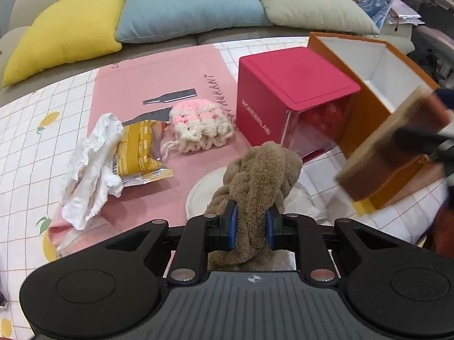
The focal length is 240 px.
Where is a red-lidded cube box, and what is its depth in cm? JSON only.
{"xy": [294, 97], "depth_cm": 24.4}
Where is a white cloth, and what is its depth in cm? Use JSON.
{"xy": [89, 180], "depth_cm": 21.0}
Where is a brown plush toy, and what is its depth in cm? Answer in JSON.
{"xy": [262, 178], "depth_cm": 13.8}
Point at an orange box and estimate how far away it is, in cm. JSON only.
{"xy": [388, 75], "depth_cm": 45.9}
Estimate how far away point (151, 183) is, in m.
0.29
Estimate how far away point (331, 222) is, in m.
0.28
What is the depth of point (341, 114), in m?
0.30
